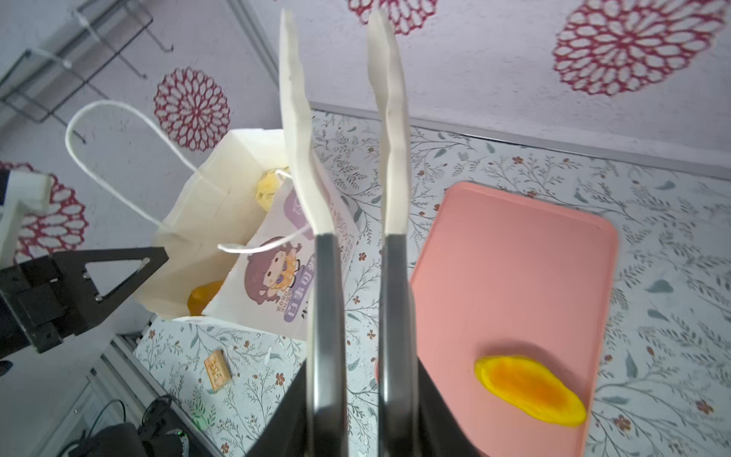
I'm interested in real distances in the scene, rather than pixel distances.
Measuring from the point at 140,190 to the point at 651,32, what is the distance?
915mm

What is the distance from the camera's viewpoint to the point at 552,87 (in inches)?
17.92

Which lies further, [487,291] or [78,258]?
[487,291]

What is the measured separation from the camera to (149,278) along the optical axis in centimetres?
27.4

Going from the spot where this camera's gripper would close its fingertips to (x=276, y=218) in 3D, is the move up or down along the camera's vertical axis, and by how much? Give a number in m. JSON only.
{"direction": "up", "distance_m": 0.054}

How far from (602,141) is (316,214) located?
0.634 m

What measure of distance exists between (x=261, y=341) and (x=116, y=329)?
0.388m

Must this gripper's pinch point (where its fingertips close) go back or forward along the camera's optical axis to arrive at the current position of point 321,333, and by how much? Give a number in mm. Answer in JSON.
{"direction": "back", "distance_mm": 25}

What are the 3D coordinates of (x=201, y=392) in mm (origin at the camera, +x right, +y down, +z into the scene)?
(-305, 300, 479)

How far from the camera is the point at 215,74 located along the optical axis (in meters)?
0.618

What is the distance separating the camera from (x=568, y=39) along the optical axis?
39.0 cm

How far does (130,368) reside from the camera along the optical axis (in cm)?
54.1

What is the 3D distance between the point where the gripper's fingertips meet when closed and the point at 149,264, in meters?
0.279

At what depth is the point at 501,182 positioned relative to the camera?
1.628ft

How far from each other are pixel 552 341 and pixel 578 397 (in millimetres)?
71

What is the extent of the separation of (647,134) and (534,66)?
22.9cm

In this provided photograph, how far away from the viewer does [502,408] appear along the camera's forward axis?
35.1cm

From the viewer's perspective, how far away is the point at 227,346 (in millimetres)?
504

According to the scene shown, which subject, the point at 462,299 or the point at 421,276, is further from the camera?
the point at 421,276

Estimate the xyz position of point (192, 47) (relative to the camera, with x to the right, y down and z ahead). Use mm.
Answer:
(-377, -361, 562)

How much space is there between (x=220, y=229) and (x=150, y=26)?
0.447 meters

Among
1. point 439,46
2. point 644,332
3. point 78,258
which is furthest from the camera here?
point 439,46

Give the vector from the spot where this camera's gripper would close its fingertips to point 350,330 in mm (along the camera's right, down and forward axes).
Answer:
(-21, 129, 359)

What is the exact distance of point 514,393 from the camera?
0.323 meters

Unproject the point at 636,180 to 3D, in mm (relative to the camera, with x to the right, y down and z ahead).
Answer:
(465, -67, 433)

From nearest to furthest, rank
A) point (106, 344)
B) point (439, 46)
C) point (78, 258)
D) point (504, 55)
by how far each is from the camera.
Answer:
point (78, 258), point (504, 55), point (439, 46), point (106, 344)
